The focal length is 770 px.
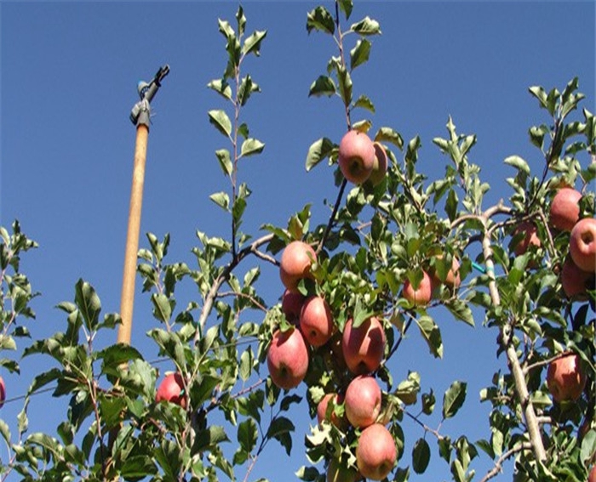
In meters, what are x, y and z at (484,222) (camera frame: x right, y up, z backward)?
(0.81, 0.08, -3.34)

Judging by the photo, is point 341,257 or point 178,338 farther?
point 341,257

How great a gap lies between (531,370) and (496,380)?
25 centimetres

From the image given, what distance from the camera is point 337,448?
8.86ft

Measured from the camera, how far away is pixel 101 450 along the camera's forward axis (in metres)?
2.32

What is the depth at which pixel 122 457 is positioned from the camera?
248cm

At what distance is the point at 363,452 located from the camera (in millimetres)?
2629

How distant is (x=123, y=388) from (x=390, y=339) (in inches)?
42.9

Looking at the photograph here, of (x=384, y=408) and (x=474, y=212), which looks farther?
(x=474, y=212)

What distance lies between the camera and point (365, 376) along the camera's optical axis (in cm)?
282

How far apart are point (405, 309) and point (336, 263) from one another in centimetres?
32

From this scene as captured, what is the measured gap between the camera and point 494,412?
10.7 ft

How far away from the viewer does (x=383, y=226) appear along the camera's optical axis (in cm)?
321

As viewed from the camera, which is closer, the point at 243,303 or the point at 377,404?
the point at 377,404

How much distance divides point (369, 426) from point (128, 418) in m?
0.84

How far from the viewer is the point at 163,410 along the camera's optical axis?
2406mm

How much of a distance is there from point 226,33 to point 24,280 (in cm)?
220

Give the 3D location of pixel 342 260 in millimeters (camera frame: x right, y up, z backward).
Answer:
(174, -76, -2984)

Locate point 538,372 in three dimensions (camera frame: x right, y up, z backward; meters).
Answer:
(1.00, -0.55, -3.18)

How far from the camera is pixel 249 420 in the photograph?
2.72 meters

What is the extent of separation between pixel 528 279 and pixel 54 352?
1666 mm
